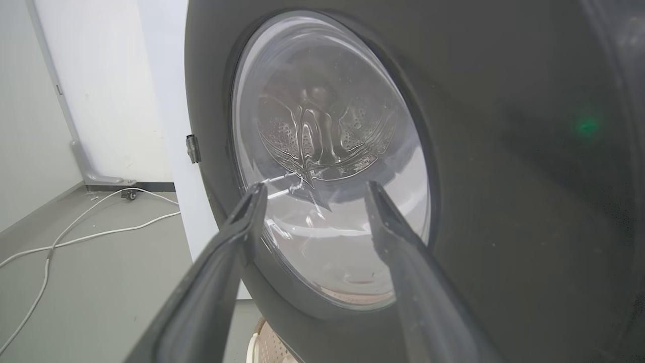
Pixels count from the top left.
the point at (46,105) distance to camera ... 85.9 cm
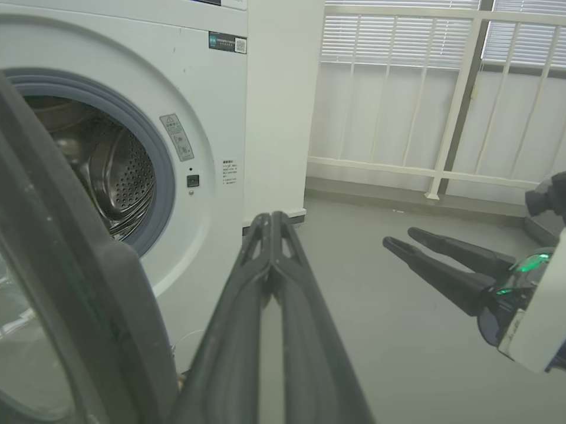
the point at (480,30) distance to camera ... 146.0 cm
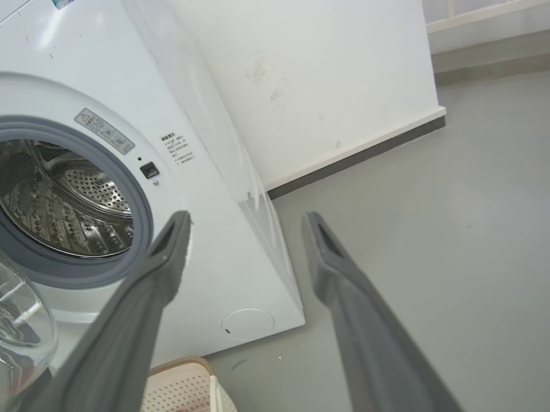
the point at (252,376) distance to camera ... 61.7 cm
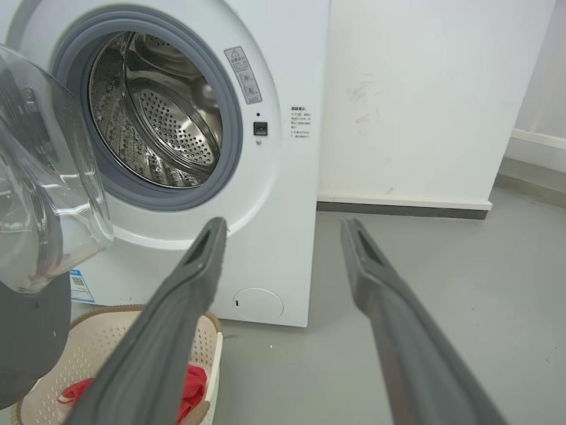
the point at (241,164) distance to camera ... 50.5 cm
